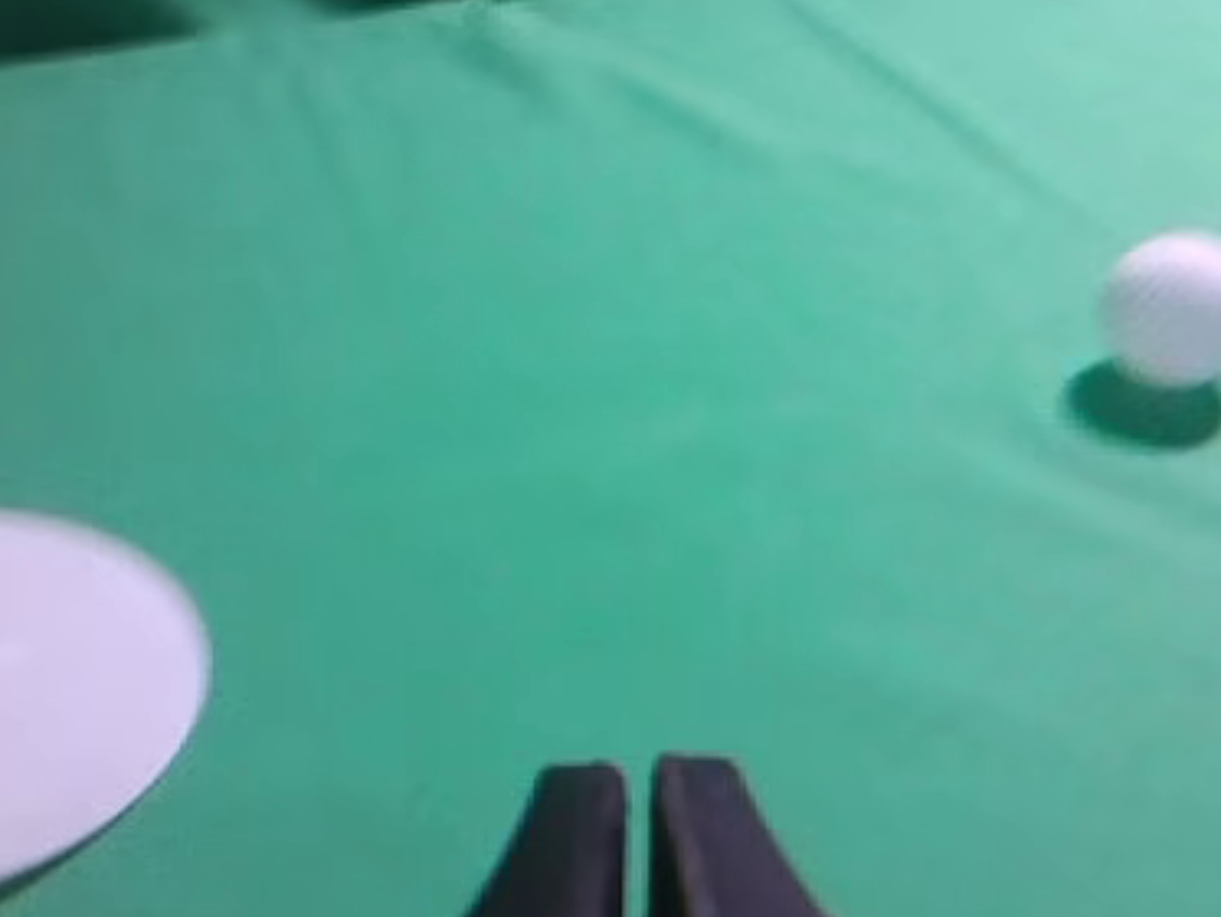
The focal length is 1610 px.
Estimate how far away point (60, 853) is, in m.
0.305
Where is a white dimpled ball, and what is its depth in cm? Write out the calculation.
Pixel: (1186, 299)
Endpoints: (1184, 230), (1184, 384)
Size in the image = 384 − 230 = 154 px
Physical size ≈ 3.9 cm
Depth = focal length × physical size ÷ size in the image = 1610 × 3.9 ÷ 154 = 40.8 cm
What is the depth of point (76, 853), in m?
0.306
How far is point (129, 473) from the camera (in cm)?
41.2
